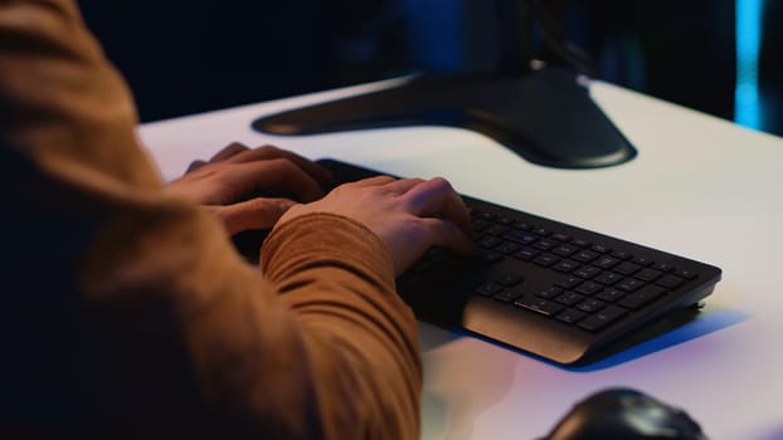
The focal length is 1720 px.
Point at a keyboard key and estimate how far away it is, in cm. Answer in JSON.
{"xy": [602, 318], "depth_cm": 128.0}
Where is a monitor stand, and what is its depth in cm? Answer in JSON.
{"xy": [486, 110], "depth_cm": 183.1}
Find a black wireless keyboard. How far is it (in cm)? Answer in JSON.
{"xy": [549, 284], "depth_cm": 133.1}
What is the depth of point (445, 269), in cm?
138.3
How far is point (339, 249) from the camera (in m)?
1.23
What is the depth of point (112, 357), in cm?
101.0
